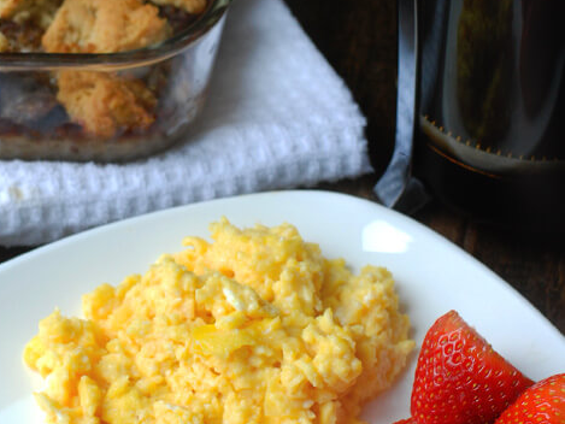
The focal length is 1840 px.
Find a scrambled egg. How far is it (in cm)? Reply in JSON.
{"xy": [223, 360], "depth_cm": 54.7}
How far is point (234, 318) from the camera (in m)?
0.554
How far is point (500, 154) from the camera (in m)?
0.599
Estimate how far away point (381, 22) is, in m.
0.713
